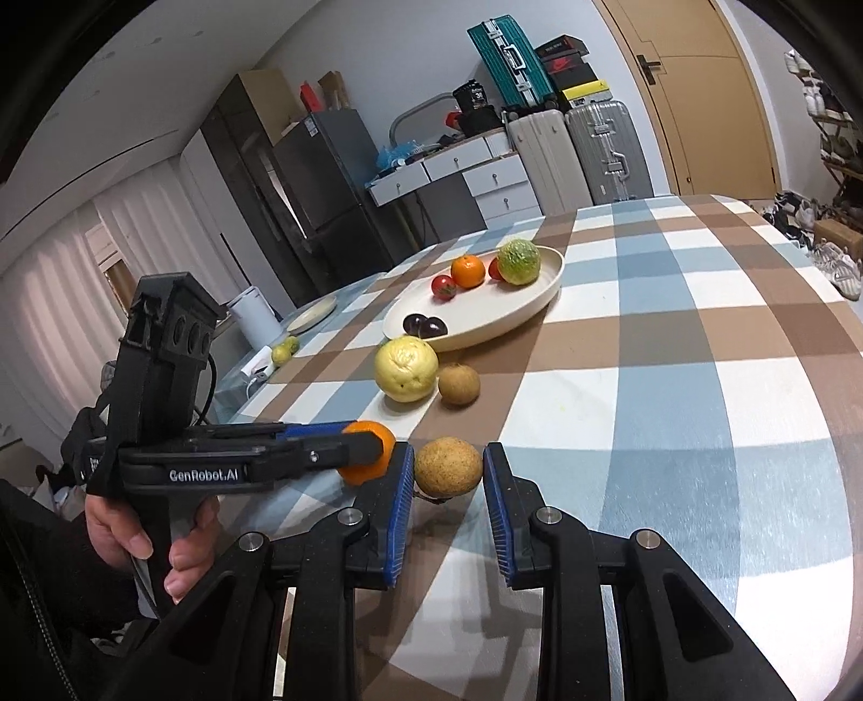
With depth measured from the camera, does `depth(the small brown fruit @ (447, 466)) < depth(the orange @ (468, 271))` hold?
Yes
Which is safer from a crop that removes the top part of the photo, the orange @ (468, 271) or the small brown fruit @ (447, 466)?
The small brown fruit
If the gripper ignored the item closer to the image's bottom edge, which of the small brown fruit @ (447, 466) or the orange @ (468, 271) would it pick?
The orange
